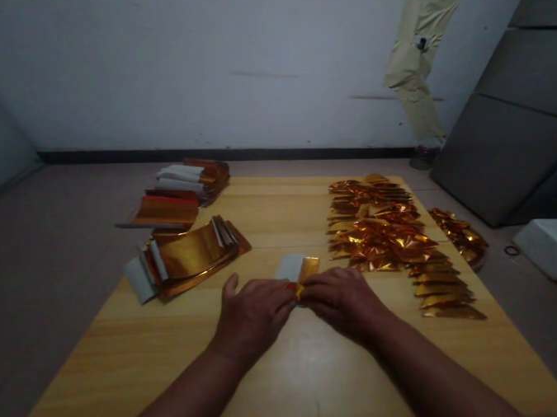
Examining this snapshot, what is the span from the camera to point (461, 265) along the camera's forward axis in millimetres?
467

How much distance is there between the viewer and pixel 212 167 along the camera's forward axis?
0.66 metres

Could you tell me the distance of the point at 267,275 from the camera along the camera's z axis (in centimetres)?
48.6

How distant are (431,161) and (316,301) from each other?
1657mm

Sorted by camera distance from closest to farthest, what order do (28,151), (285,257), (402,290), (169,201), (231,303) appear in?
(231,303)
(402,290)
(285,257)
(169,201)
(28,151)

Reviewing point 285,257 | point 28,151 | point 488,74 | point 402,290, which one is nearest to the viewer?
point 402,290

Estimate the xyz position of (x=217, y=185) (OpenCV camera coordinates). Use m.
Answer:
(-0.146, -0.077, 0.661)

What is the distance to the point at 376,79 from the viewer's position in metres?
1.29

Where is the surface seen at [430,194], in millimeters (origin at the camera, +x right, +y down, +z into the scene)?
(901, -97, 1437)

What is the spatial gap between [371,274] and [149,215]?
49.6cm

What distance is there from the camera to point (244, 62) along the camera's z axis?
4.137 feet

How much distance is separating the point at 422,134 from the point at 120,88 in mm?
1902

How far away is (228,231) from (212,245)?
4.2cm

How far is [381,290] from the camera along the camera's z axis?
17.83 inches

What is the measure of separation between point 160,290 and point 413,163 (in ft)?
5.75

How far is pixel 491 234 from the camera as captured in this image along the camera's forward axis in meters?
1.23

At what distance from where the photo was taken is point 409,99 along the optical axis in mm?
1392

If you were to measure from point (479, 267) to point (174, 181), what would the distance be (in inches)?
45.99

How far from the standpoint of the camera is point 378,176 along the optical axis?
705 millimetres

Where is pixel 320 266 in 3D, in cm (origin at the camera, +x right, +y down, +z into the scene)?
(7.8, 13.4, 49.2)

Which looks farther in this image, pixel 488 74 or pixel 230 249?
pixel 488 74

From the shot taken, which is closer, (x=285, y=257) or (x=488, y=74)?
(x=285, y=257)

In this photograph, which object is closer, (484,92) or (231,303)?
(231,303)
